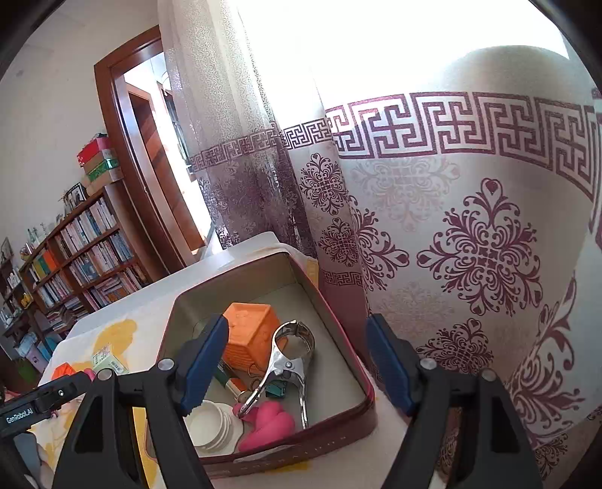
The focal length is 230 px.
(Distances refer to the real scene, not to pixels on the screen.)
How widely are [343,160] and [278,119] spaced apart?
1.108 ft

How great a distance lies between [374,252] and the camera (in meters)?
0.229

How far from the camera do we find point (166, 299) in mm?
435

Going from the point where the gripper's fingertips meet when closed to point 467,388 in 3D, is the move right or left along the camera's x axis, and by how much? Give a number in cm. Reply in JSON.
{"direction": "right", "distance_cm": 5.9}

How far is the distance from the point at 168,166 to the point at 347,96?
265.2cm

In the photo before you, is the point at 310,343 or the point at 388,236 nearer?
the point at 388,236

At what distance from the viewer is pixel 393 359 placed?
0.245 ft

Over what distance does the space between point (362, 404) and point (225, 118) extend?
579mm

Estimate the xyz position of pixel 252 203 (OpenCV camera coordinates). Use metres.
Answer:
(-0.112, -0.136, 0.571)

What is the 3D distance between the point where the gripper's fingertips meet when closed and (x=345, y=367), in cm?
10.1

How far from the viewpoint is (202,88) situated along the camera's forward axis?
0.413 m

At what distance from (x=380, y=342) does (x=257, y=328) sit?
0.141 m

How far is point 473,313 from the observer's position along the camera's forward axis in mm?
196

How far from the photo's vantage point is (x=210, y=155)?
50.7 centimetres

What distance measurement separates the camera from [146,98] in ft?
5.564

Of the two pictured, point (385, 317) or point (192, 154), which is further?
point (192, 154)

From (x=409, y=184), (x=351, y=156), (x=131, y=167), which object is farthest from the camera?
(x=131, y=167)

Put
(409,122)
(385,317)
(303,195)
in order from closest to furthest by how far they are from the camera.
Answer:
(409,122), (385,317), (303,195)

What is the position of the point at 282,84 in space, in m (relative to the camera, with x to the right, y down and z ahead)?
(-0.029, -0.359, 0.381)

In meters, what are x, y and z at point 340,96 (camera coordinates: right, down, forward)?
(0.036, -0.131, 0.153)

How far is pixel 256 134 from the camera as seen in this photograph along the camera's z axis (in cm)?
49.7

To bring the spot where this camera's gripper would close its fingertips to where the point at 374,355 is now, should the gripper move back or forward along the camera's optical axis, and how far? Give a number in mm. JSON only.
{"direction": "back", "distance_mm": 37}

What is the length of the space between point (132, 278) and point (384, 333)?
5.694ft

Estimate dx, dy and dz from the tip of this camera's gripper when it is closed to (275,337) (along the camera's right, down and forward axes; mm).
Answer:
(-21, 43, 87)

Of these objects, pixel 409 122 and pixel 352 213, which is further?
pixel 352 213

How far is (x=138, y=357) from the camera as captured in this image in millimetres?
288

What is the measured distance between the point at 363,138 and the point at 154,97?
123.88 inches
